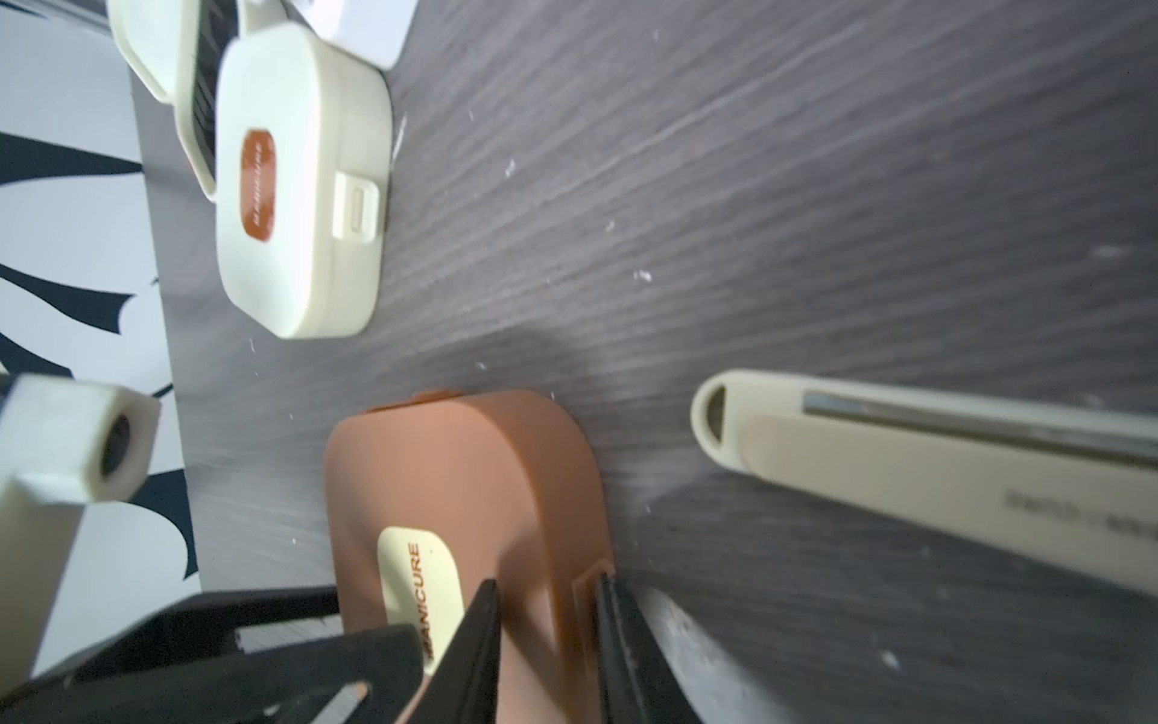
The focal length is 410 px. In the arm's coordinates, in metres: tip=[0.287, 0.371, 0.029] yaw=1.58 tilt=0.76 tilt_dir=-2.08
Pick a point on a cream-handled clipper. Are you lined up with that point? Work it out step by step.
Cream-handled clipper: pixel (1031, 478)
Going straight down, the gripper lands at: (567, 595)
Error right in the image ≈ 0.071 m
Error up in the image ≈ 0.040 m
Image right, in the arm's axes = (cos(yaw), sin(yaw)) = (cos(1.58), sin(1.58)) = (-0.009, 1.000)
Image up, in the arm's axes = (-sin(yaw), cos(yaw)) = (-1.000, -0.009)
Move = error right · image right + error up · image up = 0.071 · (-0.009, 1.000) + 0.040 · (-1.000, -0.009) = (-0.041, 0.071) m
New position = tip + move = (0.287, 0.371) + (-0.041, 0.071) = (0.246, 0.442) m
Distance to move = √((-0.041)² + 0.071²) = 0.082 m
Lined up (within 0.02 m)? 0.082 ≥ 0.02, so no
